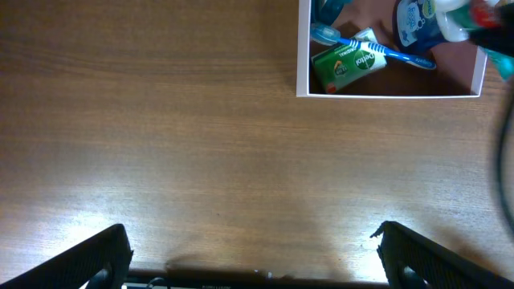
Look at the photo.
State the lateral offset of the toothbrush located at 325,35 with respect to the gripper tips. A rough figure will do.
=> right 8 centimeters
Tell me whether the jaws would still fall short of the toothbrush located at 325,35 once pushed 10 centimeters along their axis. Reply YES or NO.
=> YES
